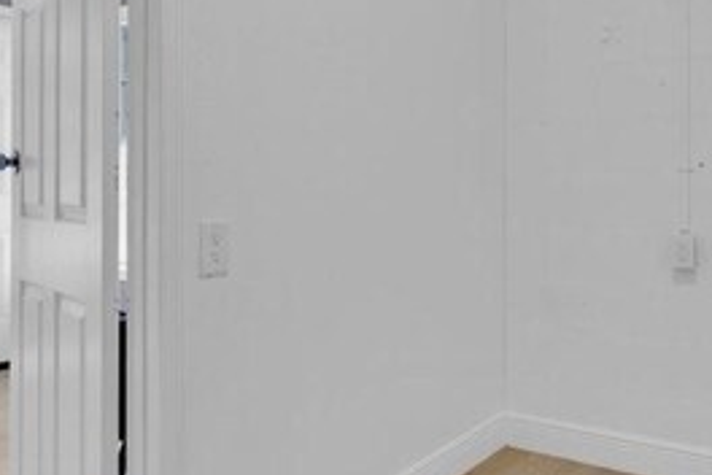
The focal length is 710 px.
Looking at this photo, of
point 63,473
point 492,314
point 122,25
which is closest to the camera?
point 122,25

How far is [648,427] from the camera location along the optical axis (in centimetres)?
243

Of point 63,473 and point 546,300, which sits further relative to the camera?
point 546,300

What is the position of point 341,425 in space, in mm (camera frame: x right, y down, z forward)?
(-20, 523, 2073)

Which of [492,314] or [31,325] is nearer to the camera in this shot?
[31,325]

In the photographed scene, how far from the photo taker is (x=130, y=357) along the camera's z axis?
162 centimetres

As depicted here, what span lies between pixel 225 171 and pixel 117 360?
0.46m

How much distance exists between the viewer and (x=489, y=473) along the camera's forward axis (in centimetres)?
257

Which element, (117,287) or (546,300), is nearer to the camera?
(117,287)

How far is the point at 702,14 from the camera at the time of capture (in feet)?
7.15

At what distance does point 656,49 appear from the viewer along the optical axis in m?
2.29

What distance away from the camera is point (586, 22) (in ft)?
8.08

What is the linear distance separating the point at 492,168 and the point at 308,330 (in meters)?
1.11

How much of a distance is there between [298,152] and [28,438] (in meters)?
1.08

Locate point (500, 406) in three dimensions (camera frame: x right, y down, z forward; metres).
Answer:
(0.59, 0.66, 2.78)

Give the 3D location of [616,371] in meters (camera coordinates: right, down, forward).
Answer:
(0.96, 0.49, 2.49)

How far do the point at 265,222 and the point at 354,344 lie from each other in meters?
0.51

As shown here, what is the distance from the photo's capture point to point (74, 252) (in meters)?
1.78

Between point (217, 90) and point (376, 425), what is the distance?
112 centimetres

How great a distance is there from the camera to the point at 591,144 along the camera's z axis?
249 centimetres

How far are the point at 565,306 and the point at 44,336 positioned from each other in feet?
5.57

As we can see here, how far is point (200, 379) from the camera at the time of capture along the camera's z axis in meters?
1.67

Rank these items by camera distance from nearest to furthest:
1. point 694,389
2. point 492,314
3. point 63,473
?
point 63,473, point 694,389, point 492,314
